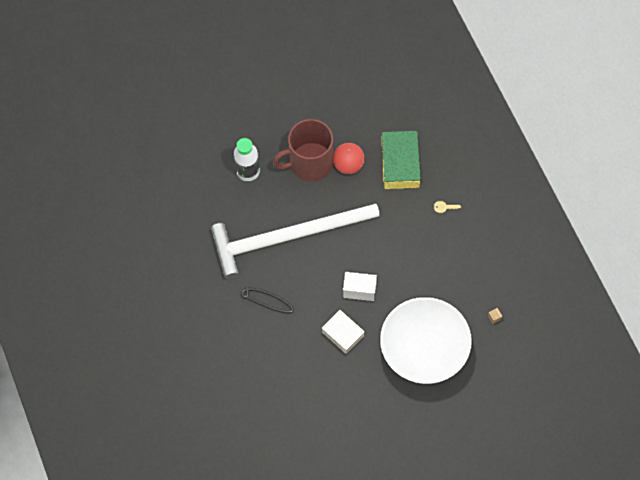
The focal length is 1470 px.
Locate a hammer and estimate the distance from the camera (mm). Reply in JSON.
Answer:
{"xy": [281, 235], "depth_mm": 2905}

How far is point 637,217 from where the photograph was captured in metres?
3.90

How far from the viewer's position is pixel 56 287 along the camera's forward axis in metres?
2.90

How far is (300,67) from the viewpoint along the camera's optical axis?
3082 mm

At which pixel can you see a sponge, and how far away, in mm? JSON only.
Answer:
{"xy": [400, 159], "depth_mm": 2949}

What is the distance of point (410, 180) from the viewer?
2.93m

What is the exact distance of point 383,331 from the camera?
2.79 metres

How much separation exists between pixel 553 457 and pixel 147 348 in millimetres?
800

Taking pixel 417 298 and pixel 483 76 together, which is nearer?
pixel 417 298

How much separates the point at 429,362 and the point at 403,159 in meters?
0.42

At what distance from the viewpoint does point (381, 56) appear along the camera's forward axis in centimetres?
308.8

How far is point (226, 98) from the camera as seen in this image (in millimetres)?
3056

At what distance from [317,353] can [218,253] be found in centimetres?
28.2

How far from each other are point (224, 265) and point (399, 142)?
434 millimetres

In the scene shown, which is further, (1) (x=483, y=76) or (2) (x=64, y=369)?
(1) (x=483, y=76)

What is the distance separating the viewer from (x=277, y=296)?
113.15 inches

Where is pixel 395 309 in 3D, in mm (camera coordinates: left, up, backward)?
(-144, -132, -2802)

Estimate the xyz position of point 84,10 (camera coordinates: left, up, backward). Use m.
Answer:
(0.504, 0.491, -3.146)

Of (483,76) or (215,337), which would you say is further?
(483,76)
